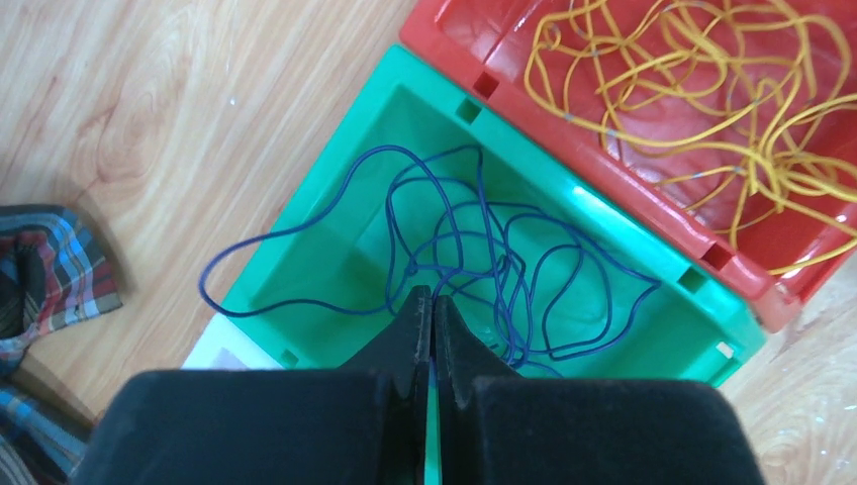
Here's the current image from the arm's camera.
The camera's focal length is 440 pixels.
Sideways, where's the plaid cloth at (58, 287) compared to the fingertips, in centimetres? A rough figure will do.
It comes to 23 centimetres to the left.
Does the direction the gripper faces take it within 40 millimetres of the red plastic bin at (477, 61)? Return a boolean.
false
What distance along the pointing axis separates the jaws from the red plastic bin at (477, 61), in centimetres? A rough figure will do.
The red plastic bin at (477, 61) is 5 centimetres ahead.
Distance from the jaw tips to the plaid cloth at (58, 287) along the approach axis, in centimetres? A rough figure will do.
Something like 7 centimetres.
